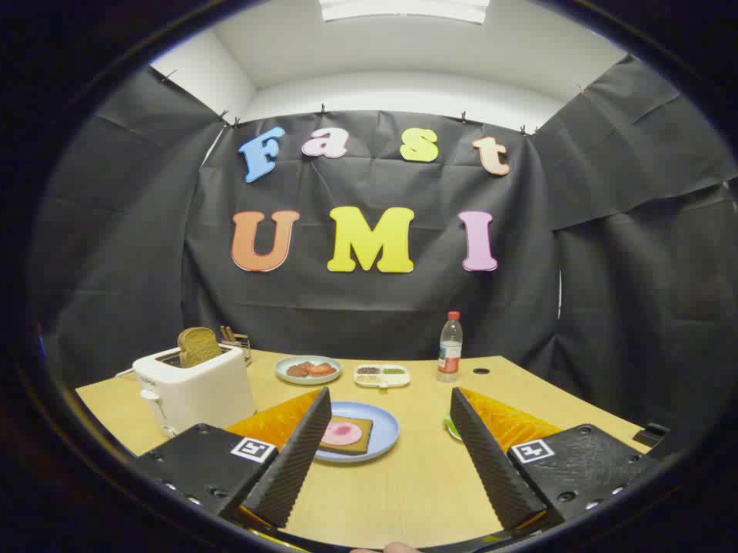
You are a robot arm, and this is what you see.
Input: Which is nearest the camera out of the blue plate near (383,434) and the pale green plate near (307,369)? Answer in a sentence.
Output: In the comparison between the blue plate near (383,434) and the pale green plate near (307,369), the closer to the camera is the blue plate.
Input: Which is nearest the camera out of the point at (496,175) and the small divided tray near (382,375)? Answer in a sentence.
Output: In the comparison between the point at (496,175) and the small divided tray near (382,375), the closer to the camera is the small divided tray near (382,375).
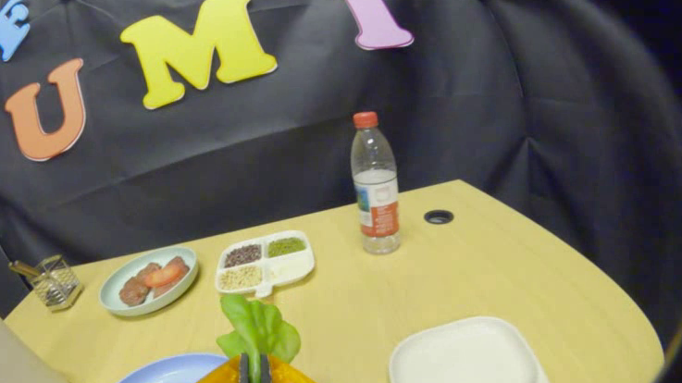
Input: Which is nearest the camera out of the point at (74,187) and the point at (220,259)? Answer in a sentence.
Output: In the comparison between the point at (74,187) and the point at (220,259), the closer to the camera is the point at (220,259).
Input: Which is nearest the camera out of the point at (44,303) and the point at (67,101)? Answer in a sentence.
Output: In the comparison between the point at (44,303) and the point at (67,101), the closer to the camera is the point at (44,303).
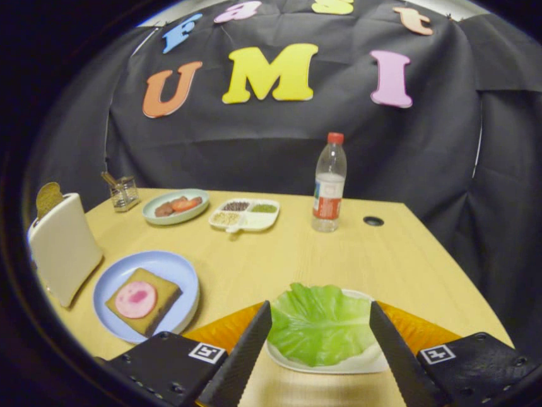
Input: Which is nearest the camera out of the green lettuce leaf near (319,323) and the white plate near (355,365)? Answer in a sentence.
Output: In the comparison between the green lettuce leaf near (319,323) and the white plate near (355,365), the closer to the camera is the white plate.
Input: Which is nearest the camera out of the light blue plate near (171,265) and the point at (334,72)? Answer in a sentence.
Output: In the comparison between the light blue plate near (171,265) and the point at (334,72), the closer to the camera is the light blue plate near (171,265).
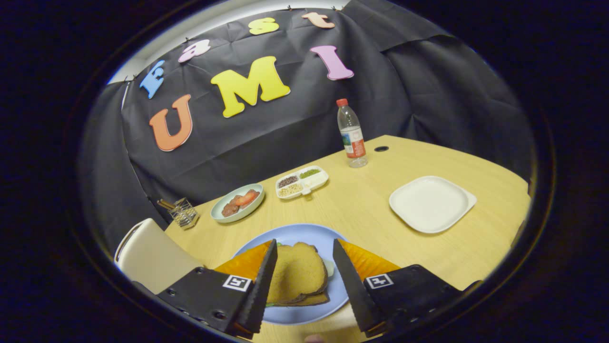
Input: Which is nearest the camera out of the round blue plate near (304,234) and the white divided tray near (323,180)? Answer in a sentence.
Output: In the comparison between the round blue plate near (304,234) and the white divided tray near (323,180), the closer to the camera is the round blue plate.
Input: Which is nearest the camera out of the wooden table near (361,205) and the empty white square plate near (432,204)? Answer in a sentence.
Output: In the comparison between the wooden table near (361,205) and the empty white square plate near (432,204), the closer to the camera is the empty white square plate.
